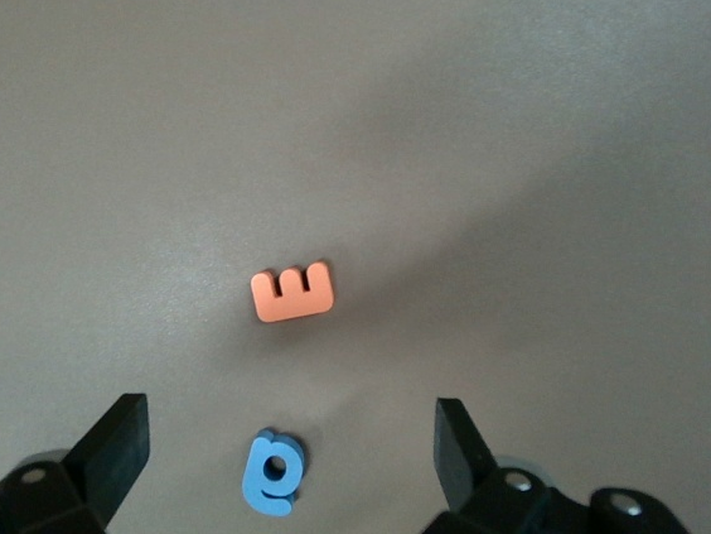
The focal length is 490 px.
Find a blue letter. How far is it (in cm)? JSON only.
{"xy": [270, 489], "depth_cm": 20.7}
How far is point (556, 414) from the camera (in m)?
0.202
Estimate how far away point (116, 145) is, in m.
0.209
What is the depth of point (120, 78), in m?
0.207
